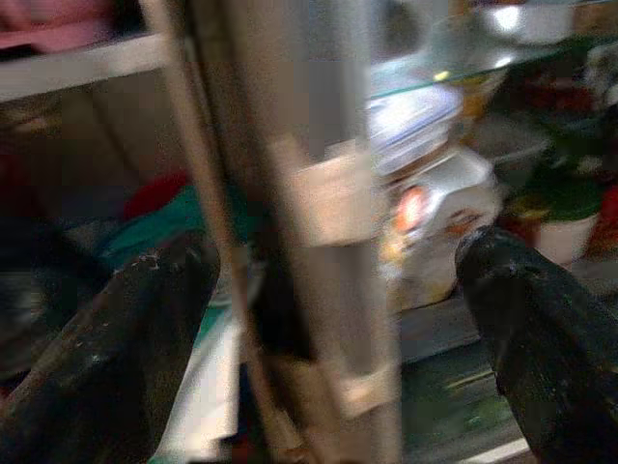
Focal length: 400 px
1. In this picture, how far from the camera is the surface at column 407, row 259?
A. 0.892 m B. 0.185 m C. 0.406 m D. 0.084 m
C. 0.406 m
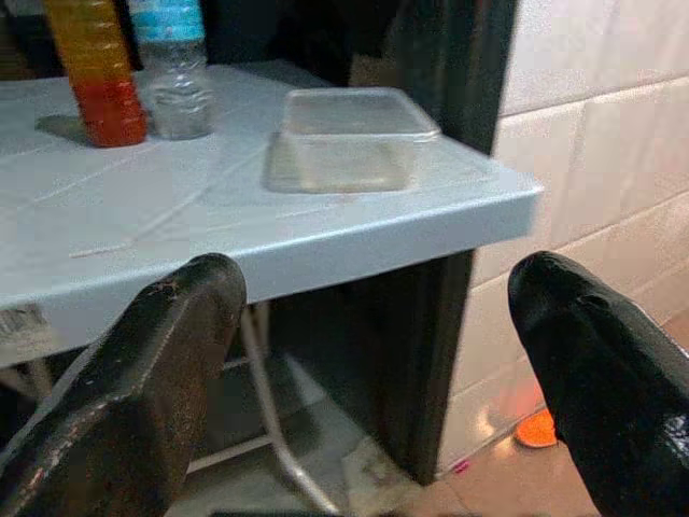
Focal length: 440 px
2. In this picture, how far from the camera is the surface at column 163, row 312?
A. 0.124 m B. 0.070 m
B. 0.070 m
